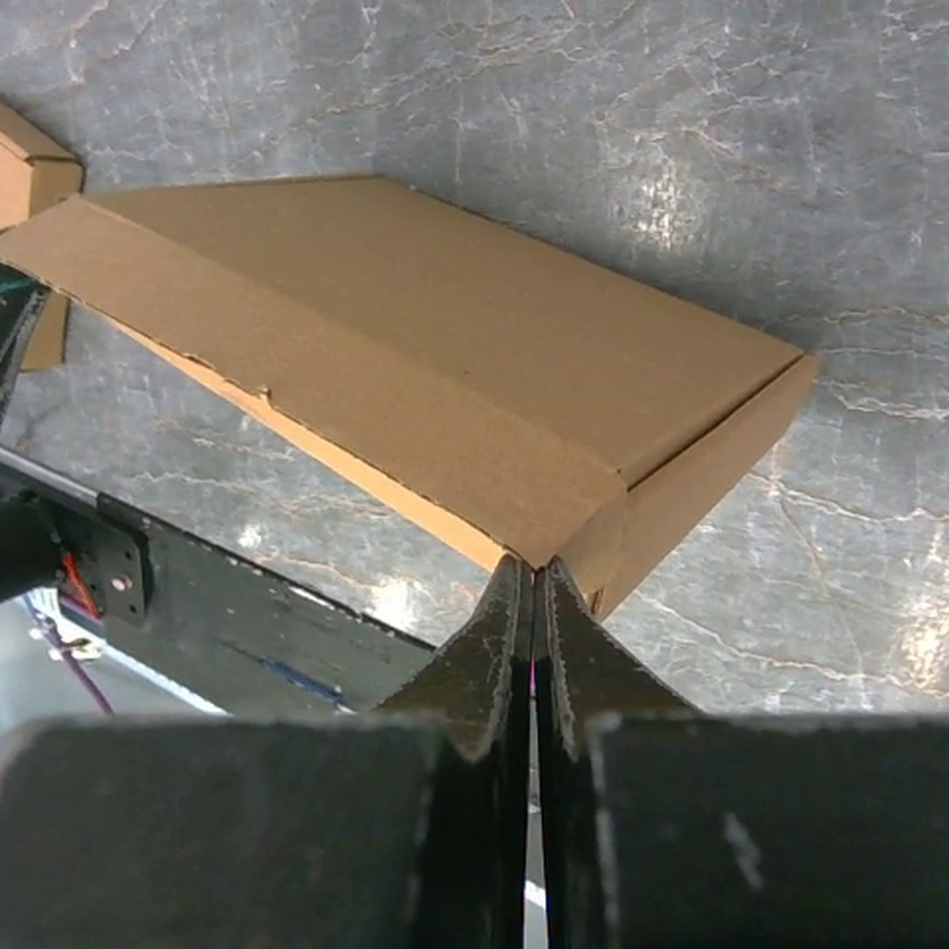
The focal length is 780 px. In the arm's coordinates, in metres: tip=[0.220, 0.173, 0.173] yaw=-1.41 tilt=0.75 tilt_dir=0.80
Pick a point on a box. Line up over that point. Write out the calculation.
Box: at (530, 400)
Spot straight below the gripper: (745, 408)
Gap right in the image: about -0.017 m
Gap up in the image: about 0.026 m
Image right, in the arm's axes = (cos(yaw), sin(yaw)) = (cos(-1.41), sin(-1.41)) = (0.160, -0.987)
Image up, in the arm's axes = (-sin(yaw), cos(yaw)) = (0.987, 0.160)
Move = gap right * image right + gap up * image up = -0.017 * (0.160, -0.987) + 0.026 * (0.987, 0.160) = (0.023, 0.021) m
Goal = tip + move = (0.220, 0.173) + (0.023, 0.021) = (0.243, 0.194) m
Length of the move = sqrt(0.023^2 + 0.021^2) = 0.031 m
Already lined up (within 0.02 m)? 0.031 >= 0.02, so no
